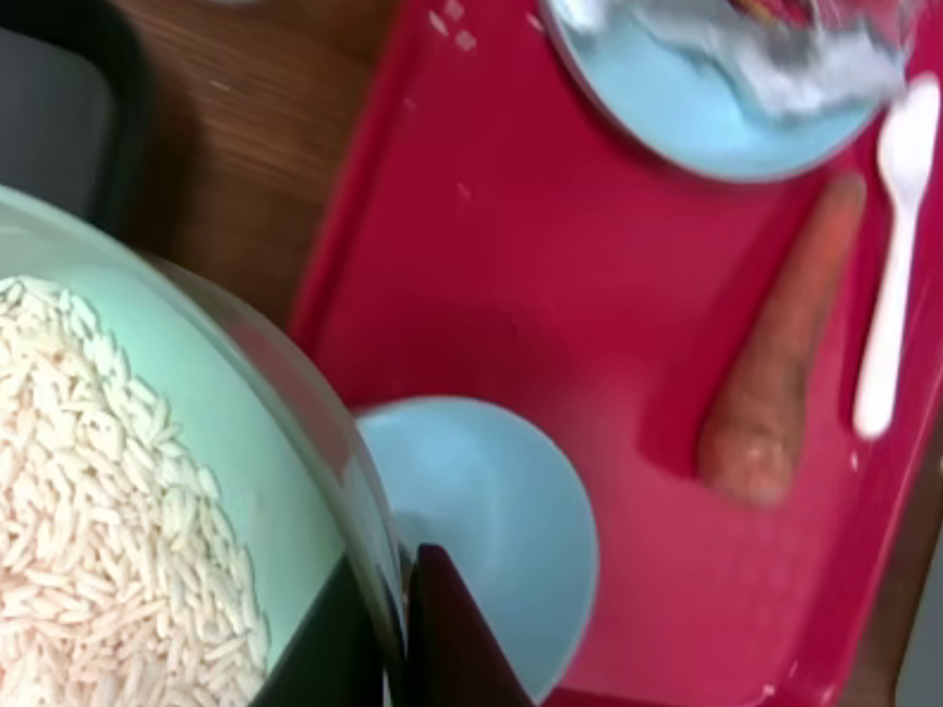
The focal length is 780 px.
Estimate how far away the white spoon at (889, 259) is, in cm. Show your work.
Physical size: about 15.9 cm
Endpoints: (863, 436), (916, 78)
Size in pixels = sqrt((916 - 863)^2 + (436 - 78)^2) = 362 px
Depth = focal length * physical size / size in pixels = 780 * 15.9 / 362 = 34.3 cm
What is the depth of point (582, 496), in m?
0.260
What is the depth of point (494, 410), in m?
0.242
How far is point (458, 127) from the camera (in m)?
0.272
